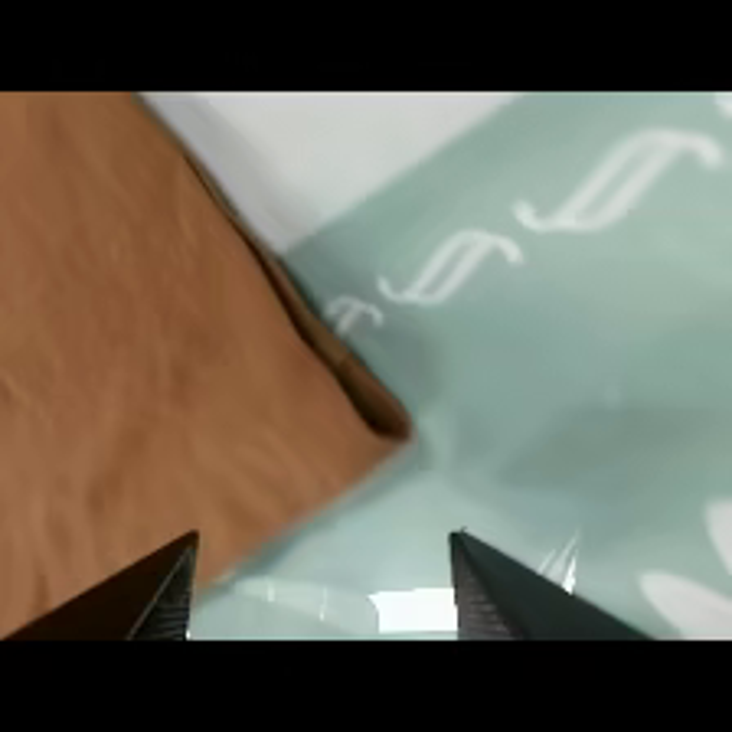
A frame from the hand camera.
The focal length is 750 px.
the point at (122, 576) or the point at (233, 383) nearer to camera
That's the point at (122, 576).

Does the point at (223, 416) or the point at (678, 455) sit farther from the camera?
The more distant is the point at (223, 416).

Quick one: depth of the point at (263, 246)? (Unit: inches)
Estimated at 7.6 inches.

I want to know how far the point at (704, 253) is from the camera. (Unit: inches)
About 5.2 inches from the camera.

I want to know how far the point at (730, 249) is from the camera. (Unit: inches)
It's 5.1 inches away.

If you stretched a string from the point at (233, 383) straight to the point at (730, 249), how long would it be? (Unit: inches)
5.4 inches or so.

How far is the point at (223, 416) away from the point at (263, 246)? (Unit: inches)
About 2.4 inches apart.

